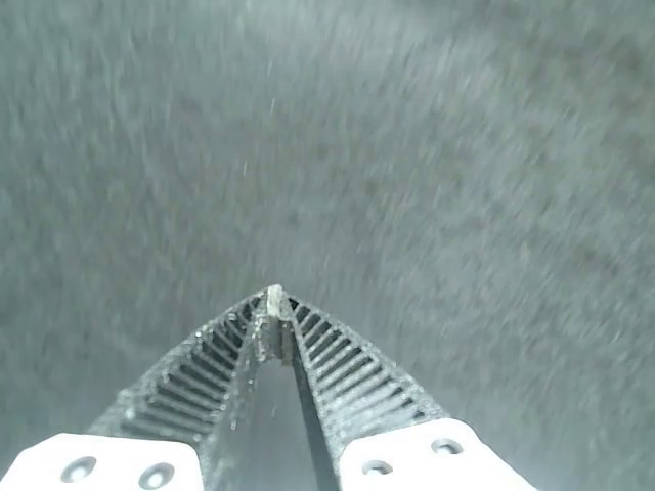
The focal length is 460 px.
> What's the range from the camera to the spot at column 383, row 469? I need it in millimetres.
roughly 76 mm
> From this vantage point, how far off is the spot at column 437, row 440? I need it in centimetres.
roughly 7.9 cm
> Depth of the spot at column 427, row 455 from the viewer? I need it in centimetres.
roughly 7.5 cm
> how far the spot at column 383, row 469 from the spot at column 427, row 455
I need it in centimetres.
roughly 0.7 cm
